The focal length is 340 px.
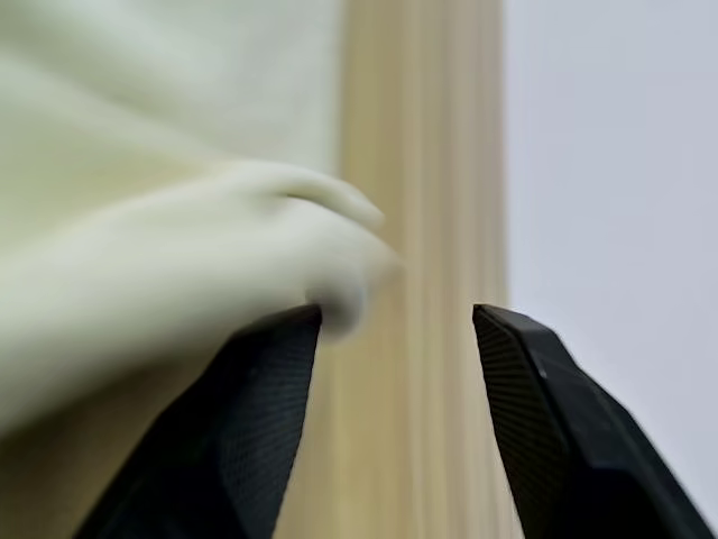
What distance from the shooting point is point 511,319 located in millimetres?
79

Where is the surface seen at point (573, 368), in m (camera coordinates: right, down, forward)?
(0.039, 0.015, 0.064)

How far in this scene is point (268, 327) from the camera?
74 mm

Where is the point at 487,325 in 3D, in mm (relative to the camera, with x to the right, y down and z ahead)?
(29, 9, 82)

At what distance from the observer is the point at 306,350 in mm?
85

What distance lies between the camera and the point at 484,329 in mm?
84

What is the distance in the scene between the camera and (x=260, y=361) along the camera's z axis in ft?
0.210

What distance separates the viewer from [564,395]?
5.7cm

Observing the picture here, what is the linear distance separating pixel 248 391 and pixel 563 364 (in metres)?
0.058

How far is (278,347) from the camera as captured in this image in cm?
7.0

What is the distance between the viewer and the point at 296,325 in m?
0.079

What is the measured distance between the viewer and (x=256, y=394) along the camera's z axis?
0.201 feet

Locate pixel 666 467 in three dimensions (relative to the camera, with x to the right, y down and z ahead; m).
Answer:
(0.048, 0.029, 0.054)
